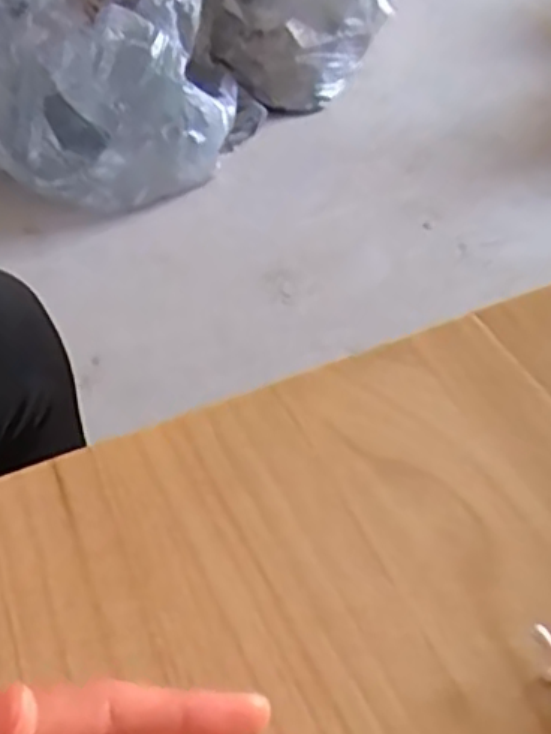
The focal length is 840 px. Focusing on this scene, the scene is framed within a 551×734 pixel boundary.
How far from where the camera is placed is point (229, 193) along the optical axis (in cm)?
130.3

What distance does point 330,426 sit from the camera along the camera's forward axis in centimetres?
34.6

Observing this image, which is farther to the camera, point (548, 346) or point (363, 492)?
point (548, 346)

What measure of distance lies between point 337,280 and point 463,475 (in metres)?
0.852

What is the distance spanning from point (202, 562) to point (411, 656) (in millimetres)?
79

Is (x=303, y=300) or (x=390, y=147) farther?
(x=390, y=147)

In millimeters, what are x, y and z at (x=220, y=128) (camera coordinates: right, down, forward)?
(-86, -362, 1324)

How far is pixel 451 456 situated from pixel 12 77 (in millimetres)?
1178

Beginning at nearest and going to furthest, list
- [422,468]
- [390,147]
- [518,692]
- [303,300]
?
1. [518,692]
2. [422,468]
3. [303,300]
4. [390,147]

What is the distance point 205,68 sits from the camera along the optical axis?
4.671ft

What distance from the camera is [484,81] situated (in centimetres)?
169.4

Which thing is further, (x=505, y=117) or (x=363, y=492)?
(x=505, y=117)

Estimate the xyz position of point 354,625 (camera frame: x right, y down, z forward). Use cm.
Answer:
(2.7, 9.0, 28.6)

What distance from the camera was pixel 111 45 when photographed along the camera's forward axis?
1167 mm

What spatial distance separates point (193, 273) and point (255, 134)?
32.8cm

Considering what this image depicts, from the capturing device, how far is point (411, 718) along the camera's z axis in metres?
0.262

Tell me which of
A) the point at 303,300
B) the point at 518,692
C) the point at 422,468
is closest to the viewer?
the point at 518,692

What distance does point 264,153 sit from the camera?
138.9 cm

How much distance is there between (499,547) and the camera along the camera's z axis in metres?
0.310

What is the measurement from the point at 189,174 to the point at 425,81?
1.964ft

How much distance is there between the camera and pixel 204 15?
1451 millimetres

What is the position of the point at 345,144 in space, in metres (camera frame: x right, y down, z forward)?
(0.110, -0.357, 1.424)

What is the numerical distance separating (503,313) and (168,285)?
2.780ft
